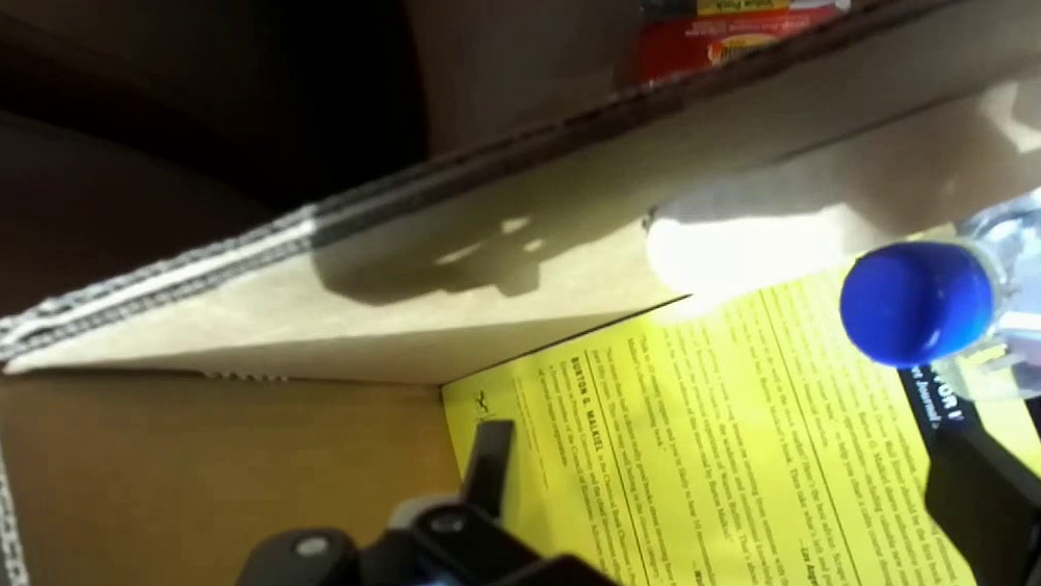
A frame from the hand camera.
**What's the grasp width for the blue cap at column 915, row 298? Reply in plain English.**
The blue cap at column 915, row 298 has a width of 3.4 cm.

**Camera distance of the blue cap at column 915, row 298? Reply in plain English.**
The blue cap at column 915, row 298 is at a depth of 16.9 cm.

